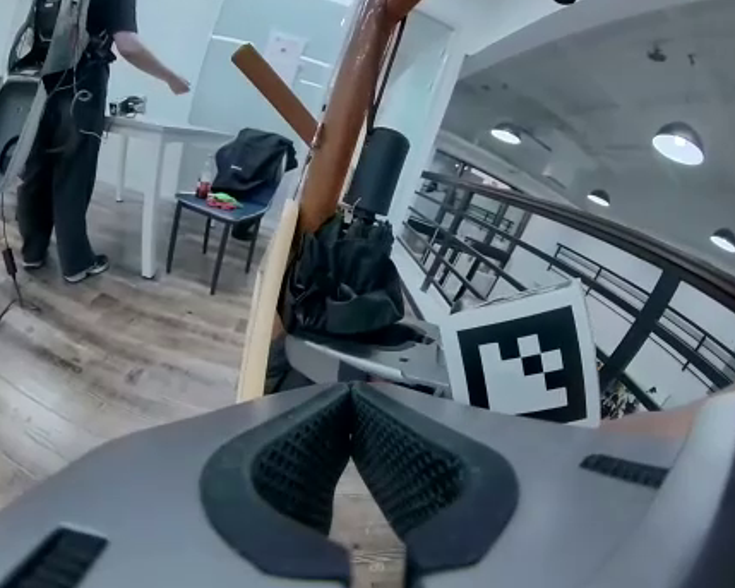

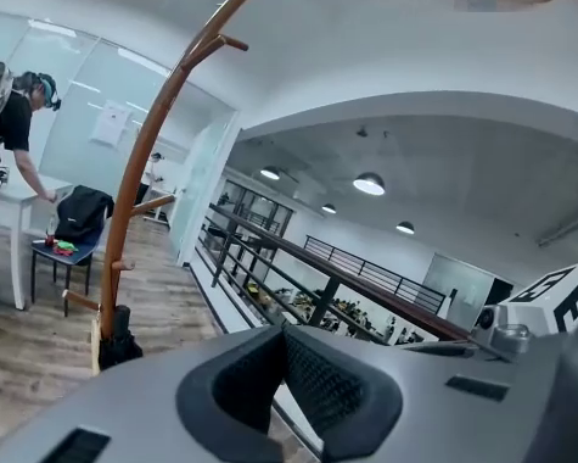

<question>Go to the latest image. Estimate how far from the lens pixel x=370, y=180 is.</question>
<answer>2.90 metres.</answer>
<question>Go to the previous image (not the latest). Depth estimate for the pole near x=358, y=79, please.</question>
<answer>0.16 metres.</answer>
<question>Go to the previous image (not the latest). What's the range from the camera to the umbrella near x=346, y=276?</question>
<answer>0.17 metres.</answer>
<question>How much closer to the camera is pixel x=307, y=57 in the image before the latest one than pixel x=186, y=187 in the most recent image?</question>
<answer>1.41 metres.</answer>
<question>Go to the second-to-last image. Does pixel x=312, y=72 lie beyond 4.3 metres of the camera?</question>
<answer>No.</answer>
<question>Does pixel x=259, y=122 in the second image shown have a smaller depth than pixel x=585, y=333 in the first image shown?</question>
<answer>No.</answer>
